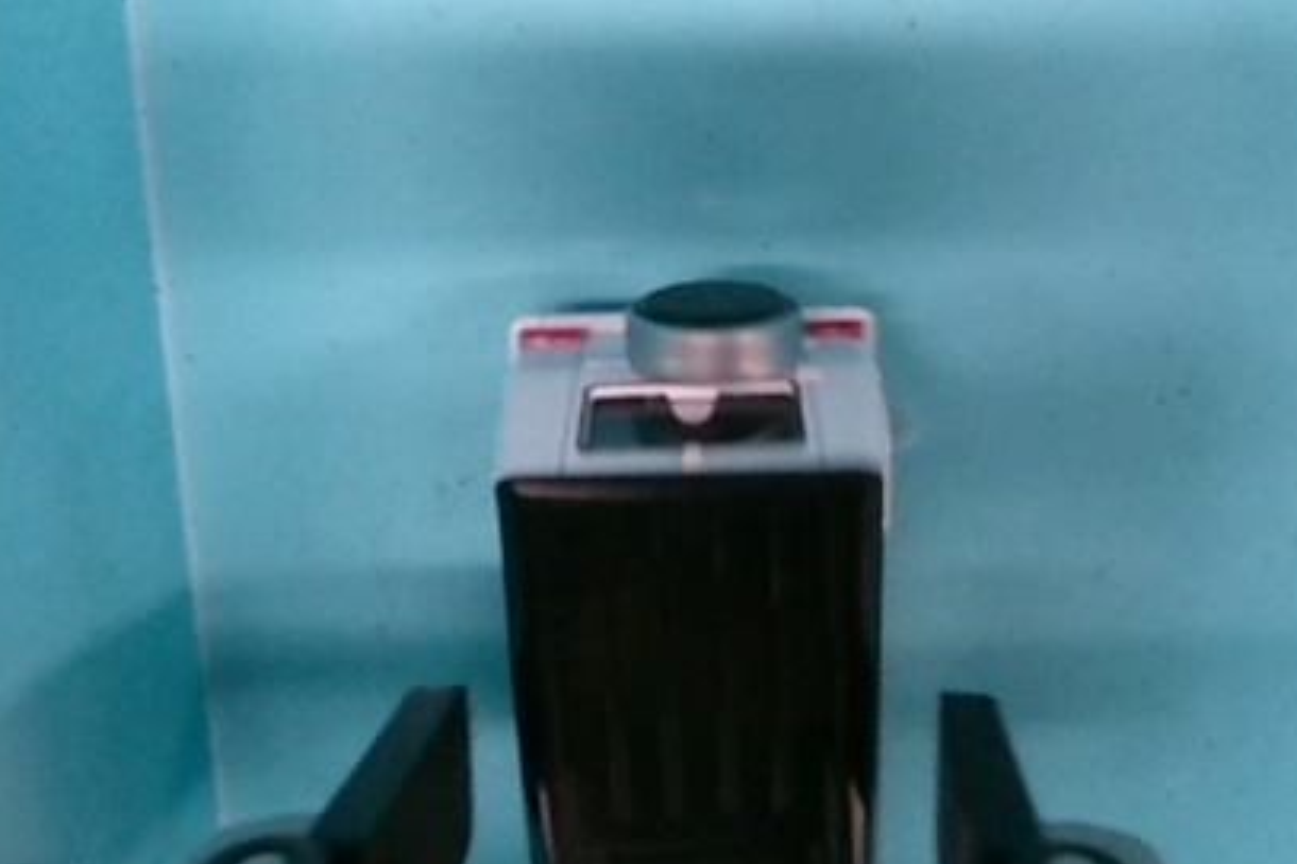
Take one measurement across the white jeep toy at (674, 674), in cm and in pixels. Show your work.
Actual size: about 4.4 cm
Edge pixels: (511, 674), (881, 674)
Size in the image = 881 - 511 = 370 px
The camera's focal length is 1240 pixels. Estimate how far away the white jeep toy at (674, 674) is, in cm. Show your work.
Depth = focal length * actual size / size in the image = 1240 * 4.4 / 370 = 14.7 cm
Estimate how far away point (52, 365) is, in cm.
15.3
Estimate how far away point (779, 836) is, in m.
0.15
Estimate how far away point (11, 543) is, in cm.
14.6
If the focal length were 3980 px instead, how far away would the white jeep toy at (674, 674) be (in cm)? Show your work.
Depth = focal length * actual size / size in the image = 3980 * 4.4 / 370 = 47.3 cm
